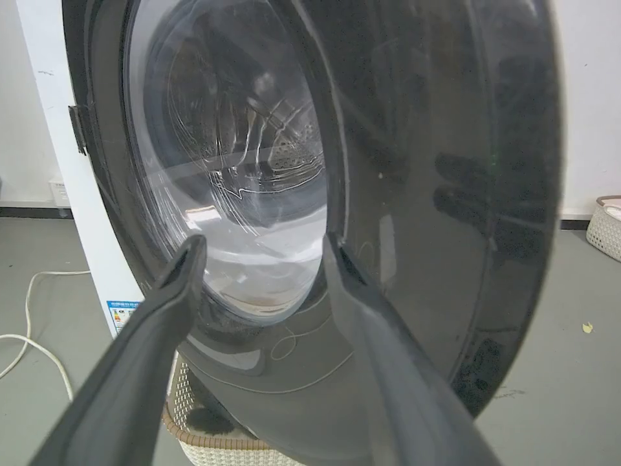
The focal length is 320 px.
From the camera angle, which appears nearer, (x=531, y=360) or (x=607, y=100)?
(x=531, y=360)

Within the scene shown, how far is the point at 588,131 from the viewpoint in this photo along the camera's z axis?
1063 millimetres

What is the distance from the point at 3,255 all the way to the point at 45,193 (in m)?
0.25

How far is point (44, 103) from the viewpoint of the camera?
0.36 meters

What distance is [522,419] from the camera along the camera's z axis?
2.016ft

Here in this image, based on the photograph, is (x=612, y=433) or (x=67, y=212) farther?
(x=67, y=212)

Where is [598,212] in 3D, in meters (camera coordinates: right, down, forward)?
(0.981, -0.070, 1.149)

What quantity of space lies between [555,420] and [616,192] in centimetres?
99.3

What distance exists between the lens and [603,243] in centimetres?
113.7

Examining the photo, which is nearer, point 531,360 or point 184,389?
point 184,389

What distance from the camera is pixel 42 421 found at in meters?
0.49

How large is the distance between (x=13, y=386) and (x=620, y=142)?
178.3cm

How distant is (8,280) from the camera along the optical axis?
2.471ft

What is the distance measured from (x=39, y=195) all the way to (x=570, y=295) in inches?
66.42

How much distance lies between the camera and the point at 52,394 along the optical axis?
52.7 cm

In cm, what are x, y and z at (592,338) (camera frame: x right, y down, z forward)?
(67.1, 25.0, 80.3)

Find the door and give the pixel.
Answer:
(442, 194)

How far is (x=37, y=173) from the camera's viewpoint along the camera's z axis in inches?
37.17
